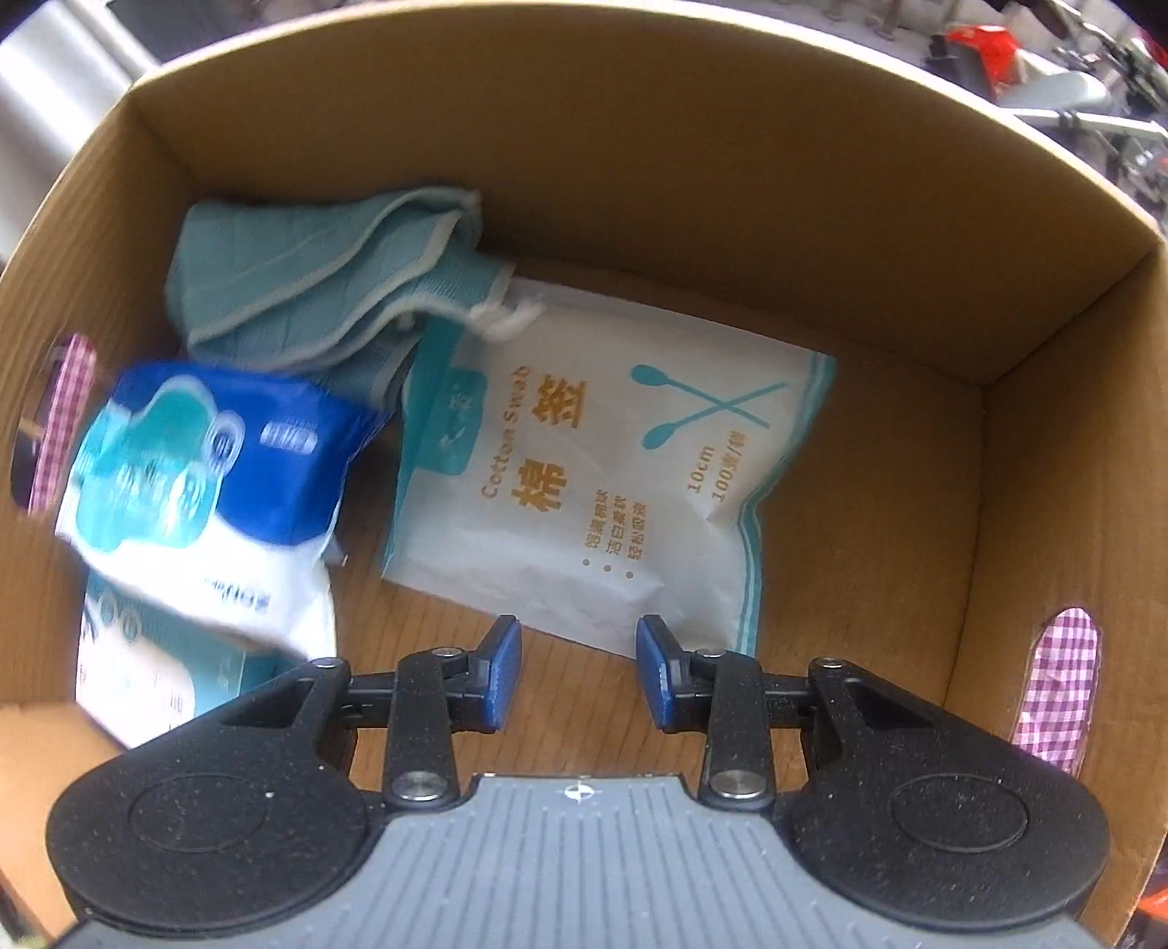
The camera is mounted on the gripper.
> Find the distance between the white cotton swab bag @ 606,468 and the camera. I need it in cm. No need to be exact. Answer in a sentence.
The white cotton swab bag @ 606,468 is at a depth of 17 centimeters.
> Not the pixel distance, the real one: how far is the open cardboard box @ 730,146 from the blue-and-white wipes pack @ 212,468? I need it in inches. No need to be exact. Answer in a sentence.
The vector from the open cardboard box @ 730,146 to the blue-and-white wipes pack @ 212,468 has a length of 7 inches.
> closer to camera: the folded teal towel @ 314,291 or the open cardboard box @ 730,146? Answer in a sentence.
The nearer to the camera, of the folded teal towel @ 314,291 and the open cardboard box @ 730,146, is the open cardboard box.
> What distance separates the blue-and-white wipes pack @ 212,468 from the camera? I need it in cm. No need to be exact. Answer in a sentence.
The blue-and-white wipes pack @ 212,468 sits 15 centimeters from the camera.
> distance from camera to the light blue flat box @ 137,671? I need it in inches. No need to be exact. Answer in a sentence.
Seen from the camera, the light blue flat box @ 137,671 lies at a depth of 6 inches.
